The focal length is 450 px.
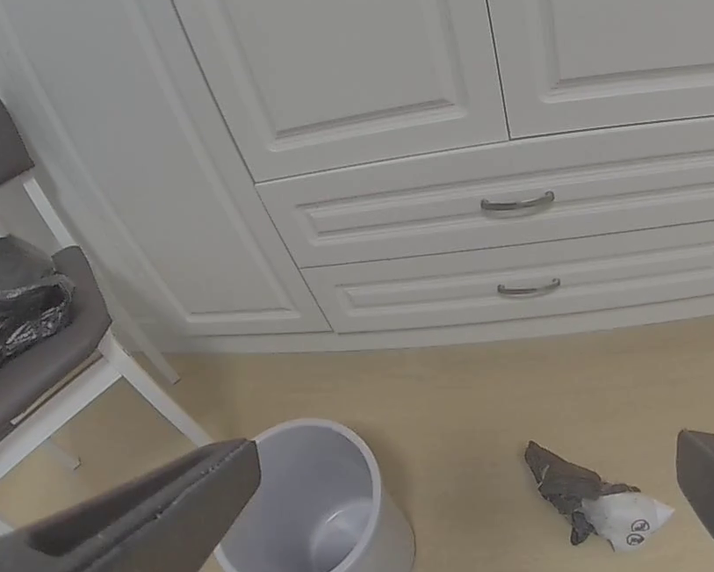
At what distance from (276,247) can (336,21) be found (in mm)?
411

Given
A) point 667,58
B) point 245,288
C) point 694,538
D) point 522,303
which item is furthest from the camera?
point 245,288

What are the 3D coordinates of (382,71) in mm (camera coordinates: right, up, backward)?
(26, 270, -536)

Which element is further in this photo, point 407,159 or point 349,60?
point 407,159

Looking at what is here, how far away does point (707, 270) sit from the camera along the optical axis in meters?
0.633

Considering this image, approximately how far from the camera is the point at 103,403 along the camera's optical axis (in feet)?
3.784

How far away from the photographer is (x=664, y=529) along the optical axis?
531 millimetres

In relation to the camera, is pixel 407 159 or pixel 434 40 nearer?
pixel 434 40

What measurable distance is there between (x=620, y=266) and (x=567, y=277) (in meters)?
0.092

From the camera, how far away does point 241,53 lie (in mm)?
561

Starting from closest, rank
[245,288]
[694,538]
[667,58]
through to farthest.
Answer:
[667,58] → [694,538] → [245,288]

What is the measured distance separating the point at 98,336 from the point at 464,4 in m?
0.624

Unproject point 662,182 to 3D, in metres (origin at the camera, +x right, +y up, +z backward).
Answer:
(0.433, 0.140, -0.538)

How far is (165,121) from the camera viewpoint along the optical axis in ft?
2.193

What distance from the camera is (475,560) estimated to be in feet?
2.039

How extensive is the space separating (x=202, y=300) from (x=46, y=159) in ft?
1.390

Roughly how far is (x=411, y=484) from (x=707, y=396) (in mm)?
532

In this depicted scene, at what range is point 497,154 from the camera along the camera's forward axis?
578 mm

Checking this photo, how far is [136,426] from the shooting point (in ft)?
3.470

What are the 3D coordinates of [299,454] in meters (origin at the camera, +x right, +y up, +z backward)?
(-0.087, -0.243, -0.656)

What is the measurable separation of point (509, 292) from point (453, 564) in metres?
0.452

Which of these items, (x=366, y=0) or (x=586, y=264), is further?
(x=586, y=264)

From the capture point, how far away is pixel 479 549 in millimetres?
630
